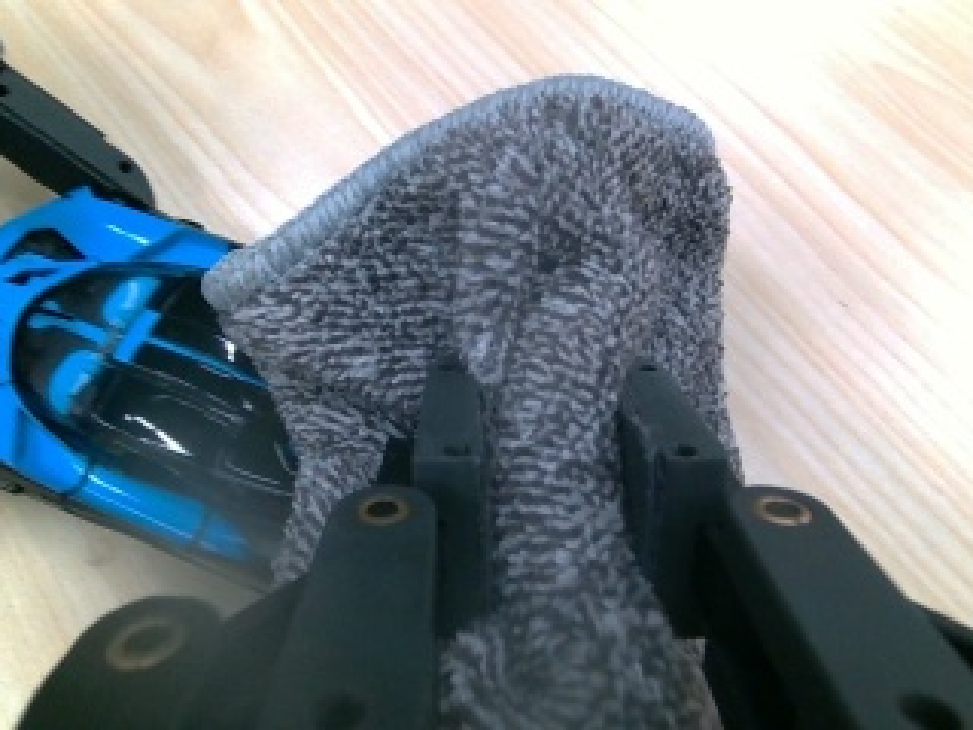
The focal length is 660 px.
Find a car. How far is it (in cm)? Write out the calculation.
Position in the image: (74, 384)
Endpoints: (64, 507), (175, 221)
Apparent span = √((175 - 64)² + (507 - 221)²) = 307 px
Actual span ≈ 6.4 cm
Depth = focal length × actual span / apparent span = 660 × 6.4 / 307 = 13.8 cm
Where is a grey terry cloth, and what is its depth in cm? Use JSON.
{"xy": [512, 250], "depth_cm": 9.1}
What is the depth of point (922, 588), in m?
0.151
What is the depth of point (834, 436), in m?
0.165
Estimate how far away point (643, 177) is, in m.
0.097
